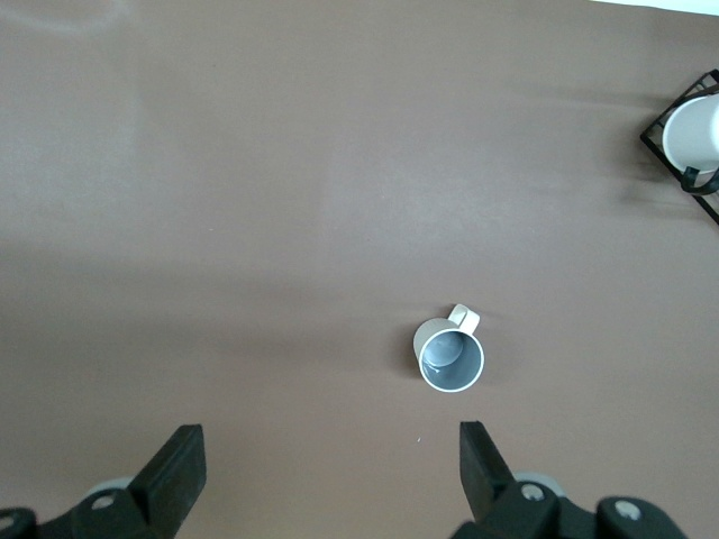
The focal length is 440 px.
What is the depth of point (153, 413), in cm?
65.4
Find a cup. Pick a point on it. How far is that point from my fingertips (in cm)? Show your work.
Where the fingertips would meet: at (333, 429), depth ~ 16.4 cm
Cup: at (451, 354), depth ~ 64.1 cm
Ahead = object depth - fingertip depth = 64.1 - 16.4 = 47.7 cm
Right of the fingertips ~ 14.1 cm
Down from the fingertips ~ 6.3 cm
Distance = sqrt(ahead**2 + right**2 + down**2) = sqrt(47.7**2 + 14.1**2 + 6.3**2) = 50.1 cm
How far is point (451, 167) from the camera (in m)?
0.620
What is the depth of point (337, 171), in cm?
62.2
